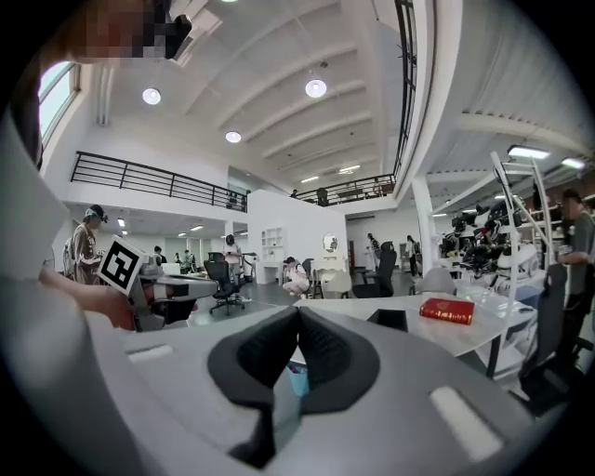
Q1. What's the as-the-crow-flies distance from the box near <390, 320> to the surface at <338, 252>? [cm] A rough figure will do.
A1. I'd say 350 centimetres.

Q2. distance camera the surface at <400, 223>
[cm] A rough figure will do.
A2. Looks like 505 centimetres.

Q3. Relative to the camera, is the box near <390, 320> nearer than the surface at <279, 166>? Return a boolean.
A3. true

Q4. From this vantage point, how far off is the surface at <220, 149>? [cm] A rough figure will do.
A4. Around 502 centimetres.

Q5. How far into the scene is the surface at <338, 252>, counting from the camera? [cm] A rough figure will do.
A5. It's about 395 centimetres away.

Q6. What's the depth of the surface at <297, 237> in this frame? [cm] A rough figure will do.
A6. I'd say 454 centimetres.

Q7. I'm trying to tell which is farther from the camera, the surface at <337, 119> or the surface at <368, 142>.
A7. I think the surface at <368, 142>.

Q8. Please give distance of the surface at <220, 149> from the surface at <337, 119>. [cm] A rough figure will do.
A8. It comes to 517 centimetres.

